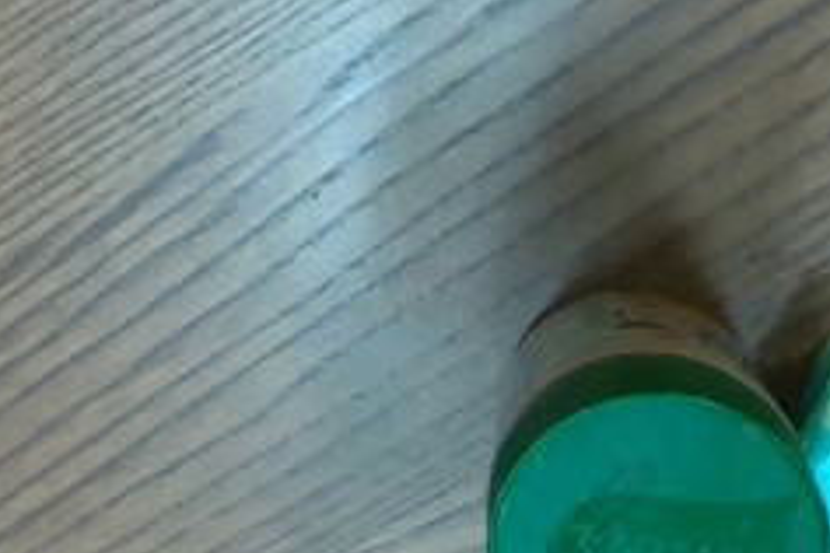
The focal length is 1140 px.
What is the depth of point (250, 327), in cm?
30.7
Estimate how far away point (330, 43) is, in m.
0.292
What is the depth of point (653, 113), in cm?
28.4
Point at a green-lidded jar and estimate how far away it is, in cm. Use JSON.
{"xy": [660, 512], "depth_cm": 21.4}
